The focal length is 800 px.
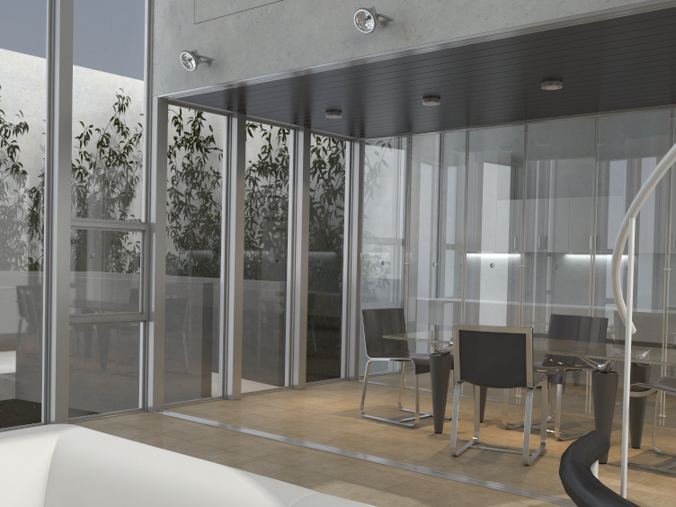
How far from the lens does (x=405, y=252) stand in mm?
8439

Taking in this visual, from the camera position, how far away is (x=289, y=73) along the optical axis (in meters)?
5.82

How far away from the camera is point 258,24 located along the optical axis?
6.02 meters

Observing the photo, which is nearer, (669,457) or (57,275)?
(669,457)

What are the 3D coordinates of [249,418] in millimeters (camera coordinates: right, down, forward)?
(-741, 1380, 6618)

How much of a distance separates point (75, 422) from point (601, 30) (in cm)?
475

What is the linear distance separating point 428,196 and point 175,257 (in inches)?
108

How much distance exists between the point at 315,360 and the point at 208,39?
12.0 feet

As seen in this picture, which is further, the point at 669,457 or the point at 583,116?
the point at 583,116

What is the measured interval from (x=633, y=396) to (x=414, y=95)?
289 cm

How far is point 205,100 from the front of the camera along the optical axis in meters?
6.93

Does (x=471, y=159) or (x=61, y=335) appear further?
(x=471, y=159)

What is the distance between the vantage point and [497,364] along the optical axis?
5.32 meters

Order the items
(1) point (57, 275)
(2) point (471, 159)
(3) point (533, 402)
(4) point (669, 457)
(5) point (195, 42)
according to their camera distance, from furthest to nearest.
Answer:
(2) point (471, 159), (3) point (533, 402), (5) point (195, 42), (1) point (57, 275), (4) point (669, 457)

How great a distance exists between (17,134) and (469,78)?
133 inches

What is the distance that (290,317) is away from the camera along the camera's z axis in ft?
27.0

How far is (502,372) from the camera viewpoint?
531cm

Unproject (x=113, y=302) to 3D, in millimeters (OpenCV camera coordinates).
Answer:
(-1863, 408, 6601)

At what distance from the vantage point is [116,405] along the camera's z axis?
6620 mm

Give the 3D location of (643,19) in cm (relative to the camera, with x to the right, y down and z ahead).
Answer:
(168, -129, 445)

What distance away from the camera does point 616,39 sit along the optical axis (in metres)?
4.84

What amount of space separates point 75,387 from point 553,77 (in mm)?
4377

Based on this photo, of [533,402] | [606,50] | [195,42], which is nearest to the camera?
[606,50]
